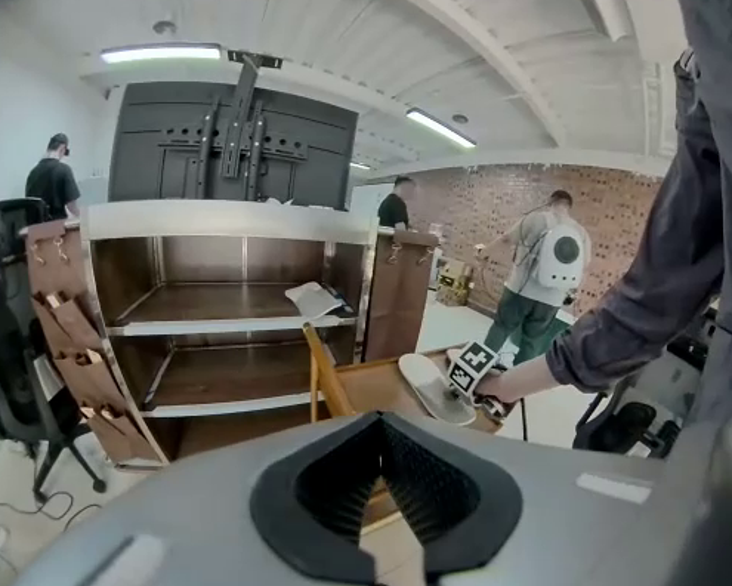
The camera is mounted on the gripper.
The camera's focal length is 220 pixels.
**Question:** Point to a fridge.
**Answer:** Not in this picture.

**Question:** Point to the brown shelf cart, then give the depth in cm.
**Answer:** x=225, y=308, 58.2 cm

**Question:** ok so pixel x=485, y=221 and pixel x=195, y=345, which one is further away from the camera in this shot
**Answer:** pixel x=485, y=221

